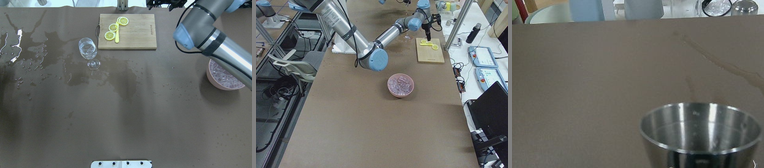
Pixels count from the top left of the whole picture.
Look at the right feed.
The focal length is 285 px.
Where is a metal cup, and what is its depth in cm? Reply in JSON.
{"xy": [701, 154], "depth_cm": 16.3}
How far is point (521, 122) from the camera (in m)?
0.303
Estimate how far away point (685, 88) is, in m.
0.335
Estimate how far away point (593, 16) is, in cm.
51.2
